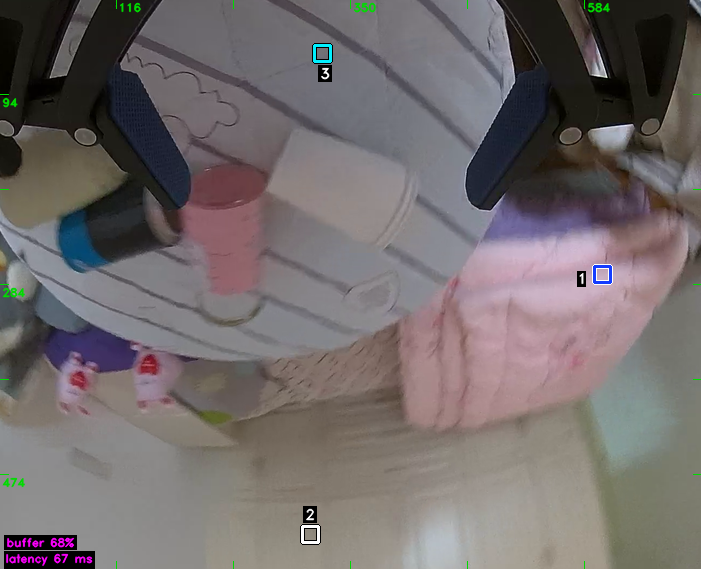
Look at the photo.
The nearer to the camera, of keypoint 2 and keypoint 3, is keypoint 3.
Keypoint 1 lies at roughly 68 centimeters from the camera.
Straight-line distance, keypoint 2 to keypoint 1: 181 centimeters.
